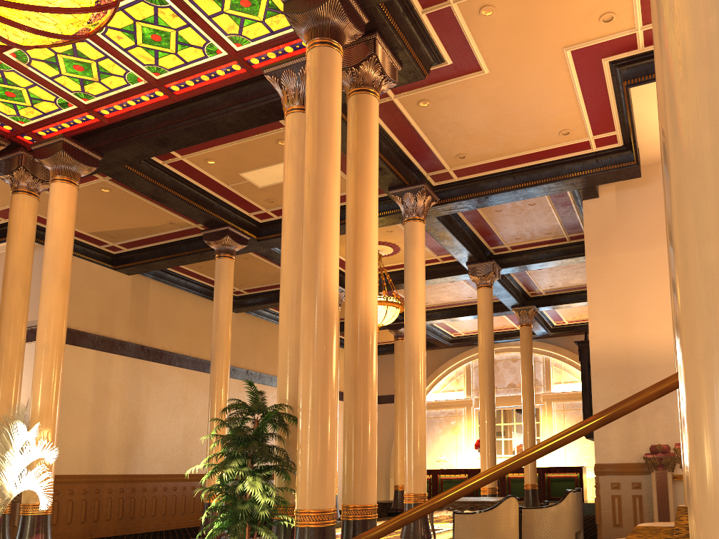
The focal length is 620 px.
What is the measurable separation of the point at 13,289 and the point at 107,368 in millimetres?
5132

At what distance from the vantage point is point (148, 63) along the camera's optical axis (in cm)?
832

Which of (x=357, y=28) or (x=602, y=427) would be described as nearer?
(x=357, y=28)

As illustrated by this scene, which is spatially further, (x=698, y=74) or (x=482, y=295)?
(x=482, y=295)

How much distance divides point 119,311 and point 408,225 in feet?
25.2

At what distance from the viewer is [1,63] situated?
8396mm

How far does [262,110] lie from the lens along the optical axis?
28.4 feet

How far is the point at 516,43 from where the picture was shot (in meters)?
7.76

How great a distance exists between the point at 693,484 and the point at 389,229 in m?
12.5

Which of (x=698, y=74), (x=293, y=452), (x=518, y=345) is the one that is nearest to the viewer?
(x=698, y=74)

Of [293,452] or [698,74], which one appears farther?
[293,452]

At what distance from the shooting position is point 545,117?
9.17 metres

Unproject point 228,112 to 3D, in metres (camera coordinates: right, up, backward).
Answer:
(-1.71, 1.99, -8.76)

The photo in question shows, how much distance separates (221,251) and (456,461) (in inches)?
526

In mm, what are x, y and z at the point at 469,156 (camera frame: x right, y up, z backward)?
(1741, 1765, -10251)

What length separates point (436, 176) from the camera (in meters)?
10.9

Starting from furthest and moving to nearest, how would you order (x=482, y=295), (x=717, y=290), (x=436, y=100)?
(x=482, y=295), (x=436, y=100), (x=717, y=290)

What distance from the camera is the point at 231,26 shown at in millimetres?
7648

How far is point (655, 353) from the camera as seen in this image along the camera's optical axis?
31.5 ft

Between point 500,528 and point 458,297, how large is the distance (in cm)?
1025

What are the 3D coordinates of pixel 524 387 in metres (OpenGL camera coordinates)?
(4.64, -3.24, -16.74)

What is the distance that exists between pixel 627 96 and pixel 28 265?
8.54 metres

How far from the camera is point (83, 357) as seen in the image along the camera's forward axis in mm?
13545
